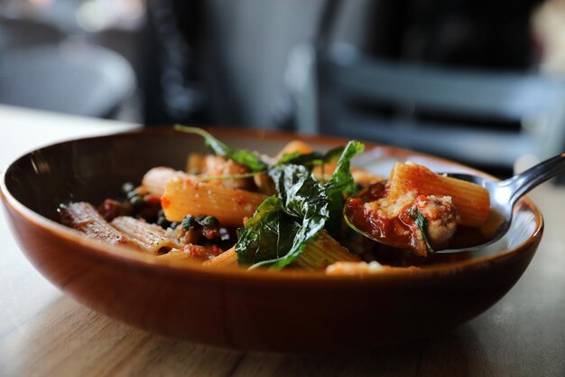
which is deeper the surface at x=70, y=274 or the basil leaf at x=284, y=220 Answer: The basil leaf at x=284, y=220 is further away.
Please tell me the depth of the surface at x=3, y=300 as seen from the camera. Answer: 37.0 cm from the camera.
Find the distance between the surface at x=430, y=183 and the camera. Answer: Looks like 40.0 cm.
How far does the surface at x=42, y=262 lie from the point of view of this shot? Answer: Maybe 33.1 cm.
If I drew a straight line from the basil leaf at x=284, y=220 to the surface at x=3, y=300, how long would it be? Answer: Around 12.6 cm.
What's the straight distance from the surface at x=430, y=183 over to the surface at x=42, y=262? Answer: They're about 17.6 cm apart.
